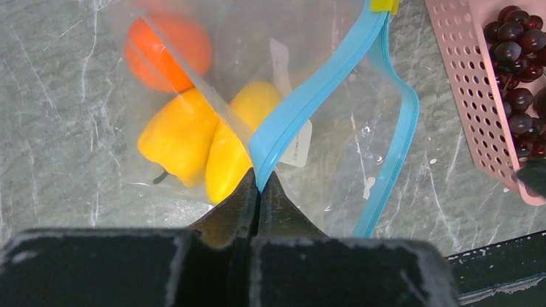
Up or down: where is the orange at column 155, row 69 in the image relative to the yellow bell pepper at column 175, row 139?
Up

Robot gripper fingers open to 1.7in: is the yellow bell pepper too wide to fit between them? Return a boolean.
True

